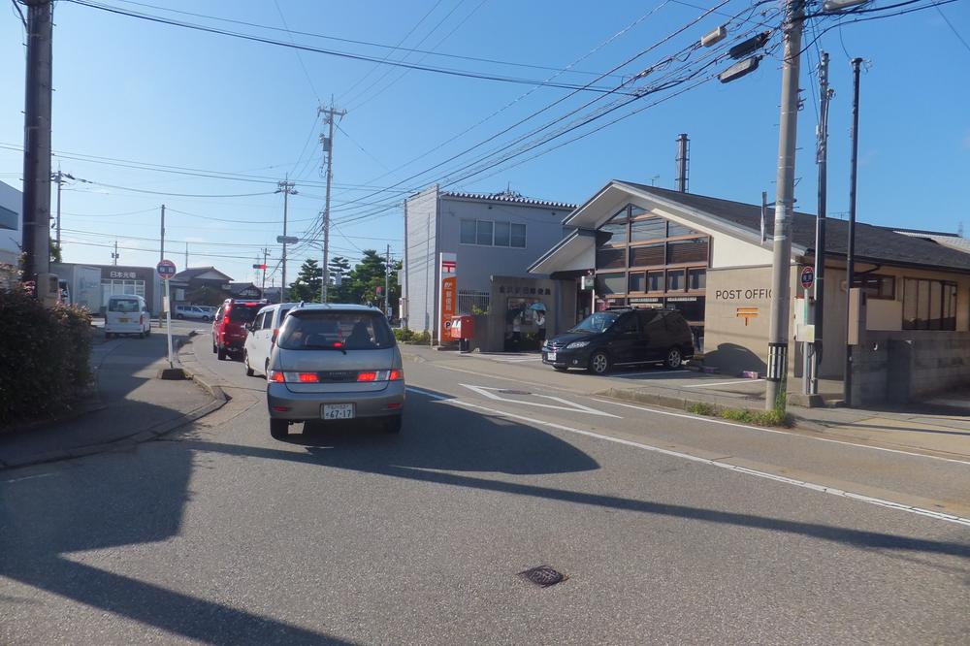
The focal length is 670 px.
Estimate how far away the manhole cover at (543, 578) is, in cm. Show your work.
Edges: (519, 576), (568, 576)
Actual size ≈ 31.5 cm
Apparent size = 568 - 519 = 49 px
Depth = focal length · actual size / apparent size = 670 · 31.5 / 49 = 430.7 cm
